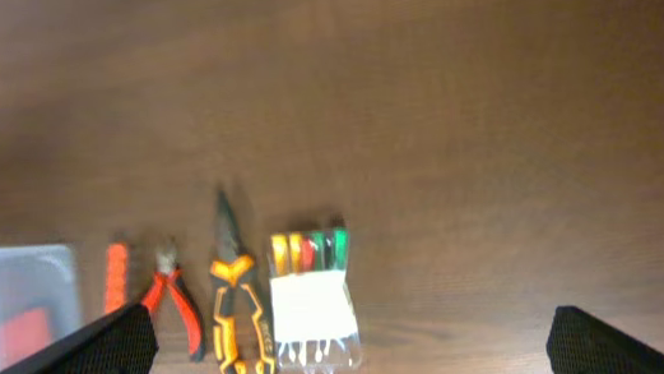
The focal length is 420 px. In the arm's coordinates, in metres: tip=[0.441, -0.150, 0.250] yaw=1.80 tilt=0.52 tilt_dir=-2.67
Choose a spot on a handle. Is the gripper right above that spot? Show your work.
Handle: at (190, 314)
Spot straight below the gripper: (389, 237)
Gap right in the picture ≈ -0.178 m
Gap up in the picture ≈ -0.070 m
Picture right, in the arm's axes = (cos(yaw), sin(yaw)) = (cos(1.80), sin(1.80)) = (-0.227, 0.974)
Picture up, in the arm's axes = (-sin(yaw), cos(yaw)) = (-0.974, -0.227)
Move = gap right × picture right + gap up × picture up = -0.178 × (-0.227, 0.974) + (-0.070) × (-0.974, -0.227) = (0.109, -0.157) m
New position = tip + move = (0.441, -0.150) + (0.109, -0.157) = (0.550, -0.307) m
Length of the move = √(0.109² + (-0.157)²) = 0.191 m
Lined up (within 0.02 m)? 0.191 ≥ 0.02, so no
